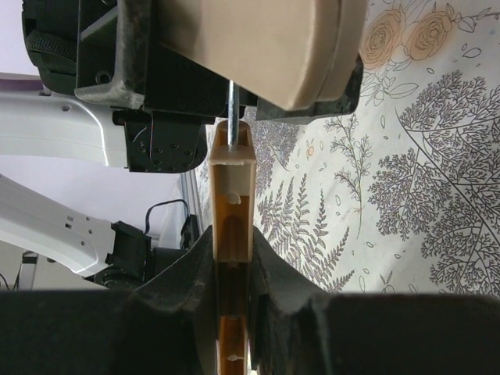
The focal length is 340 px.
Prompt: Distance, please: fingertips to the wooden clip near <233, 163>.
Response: 67 millimetres

